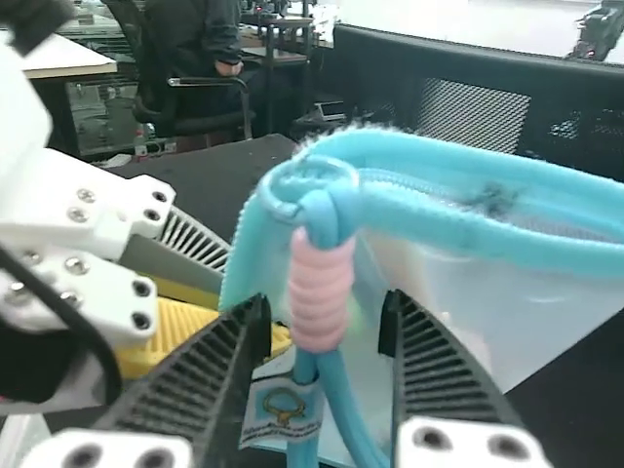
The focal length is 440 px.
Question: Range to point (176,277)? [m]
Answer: Looks like 0.161 m.

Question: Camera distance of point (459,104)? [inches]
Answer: The depth is 20.2 in.

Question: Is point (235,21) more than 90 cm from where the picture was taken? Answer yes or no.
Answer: Yes

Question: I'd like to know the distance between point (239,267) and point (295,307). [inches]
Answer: 0.9 in or so.

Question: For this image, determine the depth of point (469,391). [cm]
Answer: That's 8.7 cm.

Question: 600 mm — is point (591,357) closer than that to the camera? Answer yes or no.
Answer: Yes

